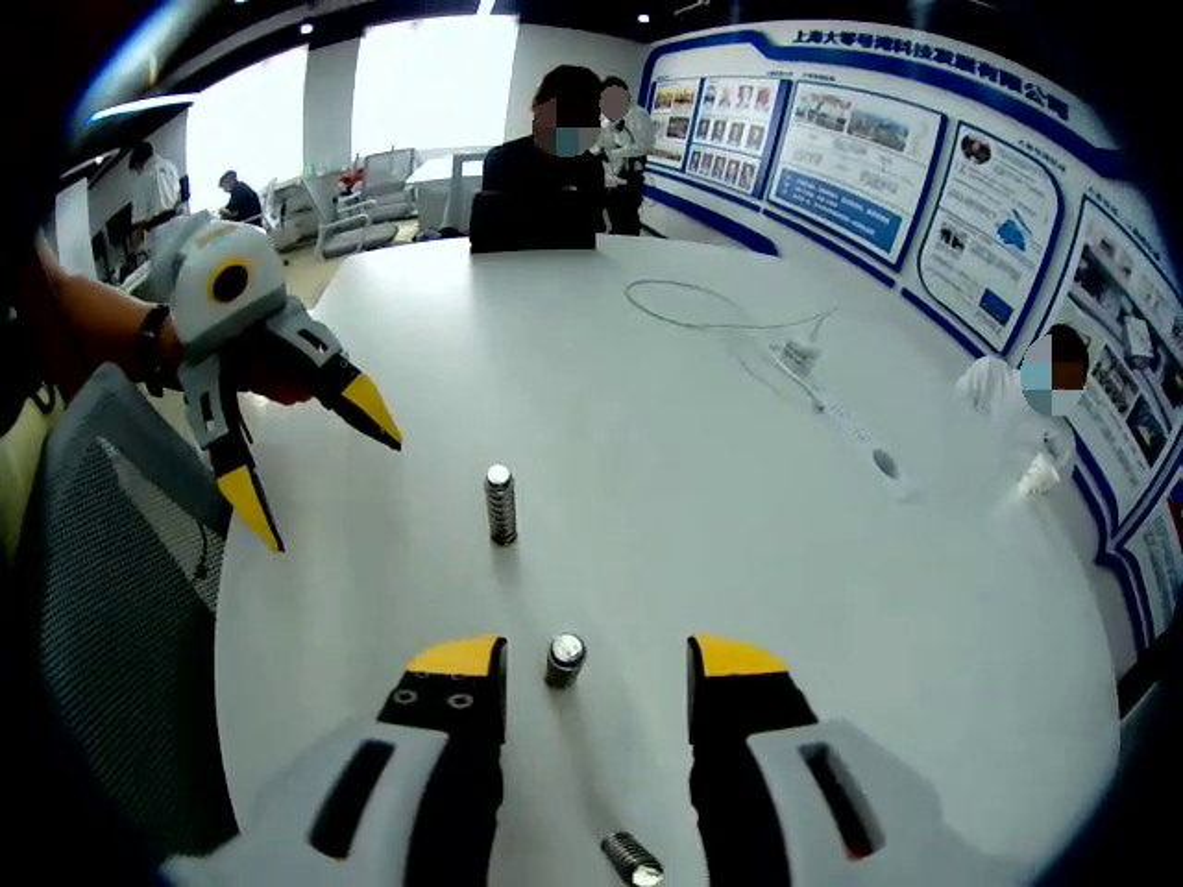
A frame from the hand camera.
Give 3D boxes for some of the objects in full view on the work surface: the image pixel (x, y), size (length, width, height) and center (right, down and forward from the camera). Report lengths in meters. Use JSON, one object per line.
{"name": "metal screw", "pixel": [564, 660], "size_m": [0.013, 0.013, 0.058], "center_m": [-0.013, 0.099, 0.151]}
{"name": "metal screw", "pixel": [498, 481], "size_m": [0.013, 0.012, 0.058], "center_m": [-0.048, 0.038, 0.206]}

